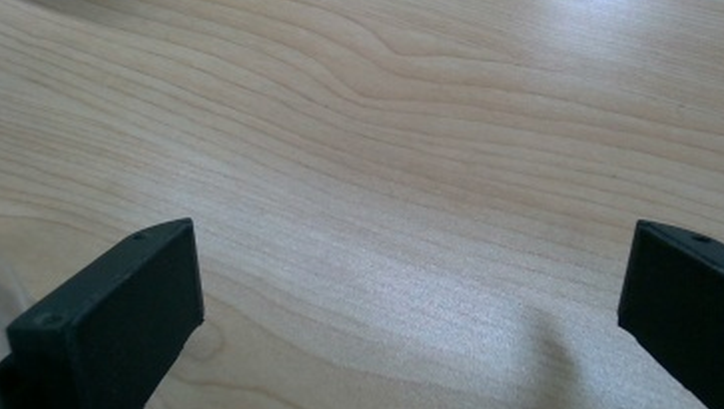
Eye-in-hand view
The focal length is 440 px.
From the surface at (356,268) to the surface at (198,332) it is 5 cm.
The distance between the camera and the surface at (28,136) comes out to 15 cm.
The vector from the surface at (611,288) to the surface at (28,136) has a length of 19 cm.
